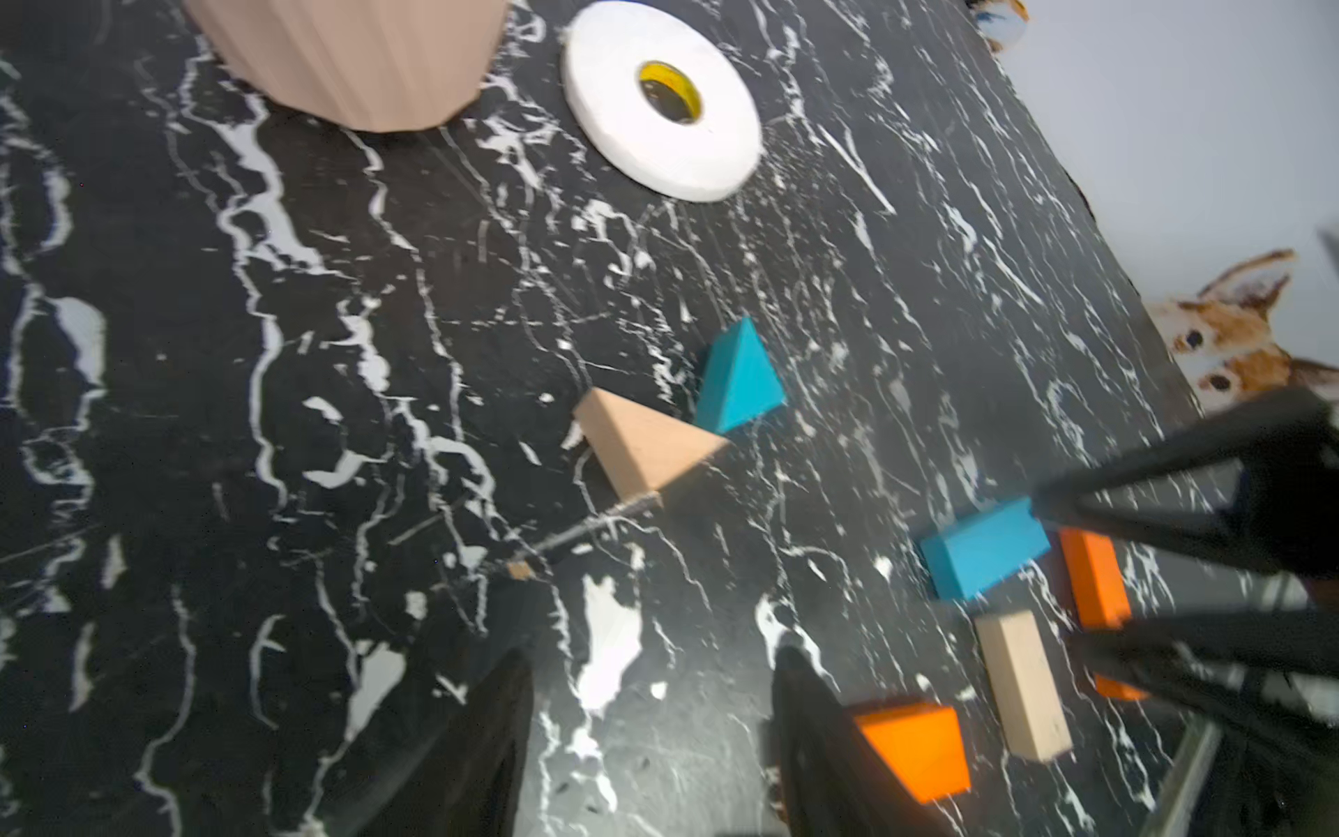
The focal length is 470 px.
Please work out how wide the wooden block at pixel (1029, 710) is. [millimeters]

32

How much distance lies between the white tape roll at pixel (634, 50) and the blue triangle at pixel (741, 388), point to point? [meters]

0.196

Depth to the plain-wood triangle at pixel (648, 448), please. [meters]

0.170

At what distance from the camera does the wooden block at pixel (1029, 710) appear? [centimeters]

23.0

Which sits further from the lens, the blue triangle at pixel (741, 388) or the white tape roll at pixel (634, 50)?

white tape roll

